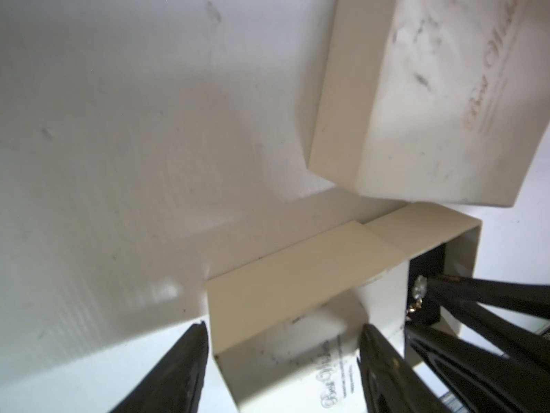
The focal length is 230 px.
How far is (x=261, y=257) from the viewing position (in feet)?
0.343

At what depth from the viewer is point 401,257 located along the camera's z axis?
0.092m

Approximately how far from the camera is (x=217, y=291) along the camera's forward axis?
0.307 feet

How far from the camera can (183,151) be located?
79 millimetres

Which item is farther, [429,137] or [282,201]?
[282,201]

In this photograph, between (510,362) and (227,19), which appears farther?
(510,362)

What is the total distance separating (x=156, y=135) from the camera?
0.075 meters

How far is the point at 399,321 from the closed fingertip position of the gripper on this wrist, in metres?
0.053

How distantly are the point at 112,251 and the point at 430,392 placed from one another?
10.7 centimetres

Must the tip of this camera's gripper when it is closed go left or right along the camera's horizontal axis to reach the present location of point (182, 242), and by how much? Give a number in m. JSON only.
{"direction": "left", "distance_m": 0.039}

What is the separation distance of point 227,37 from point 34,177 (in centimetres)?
6.9

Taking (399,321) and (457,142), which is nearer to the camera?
(457,142)

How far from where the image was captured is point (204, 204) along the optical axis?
88 millimetres

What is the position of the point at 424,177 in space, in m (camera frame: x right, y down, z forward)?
(0.051, -0.009, 0.077)

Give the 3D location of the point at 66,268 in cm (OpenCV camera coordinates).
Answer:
(-7.0, 2.0, 8.0)

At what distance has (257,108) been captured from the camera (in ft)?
0.270

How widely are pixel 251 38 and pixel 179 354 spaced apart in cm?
9.9

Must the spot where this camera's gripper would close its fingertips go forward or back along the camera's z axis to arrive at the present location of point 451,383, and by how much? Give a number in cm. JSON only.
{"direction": "forward", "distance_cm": 2.6}

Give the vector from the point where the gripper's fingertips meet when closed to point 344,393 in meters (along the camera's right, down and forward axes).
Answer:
(0.028, 0.027, 0.006)

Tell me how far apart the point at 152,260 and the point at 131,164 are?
0.113 ft

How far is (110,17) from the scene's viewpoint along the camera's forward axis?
0.208ft

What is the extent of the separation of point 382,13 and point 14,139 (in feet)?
0.345

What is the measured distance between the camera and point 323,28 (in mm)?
81

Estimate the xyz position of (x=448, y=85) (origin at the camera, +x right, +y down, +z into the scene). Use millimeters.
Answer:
(53, -35, 69)

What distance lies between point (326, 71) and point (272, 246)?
7.0 cm
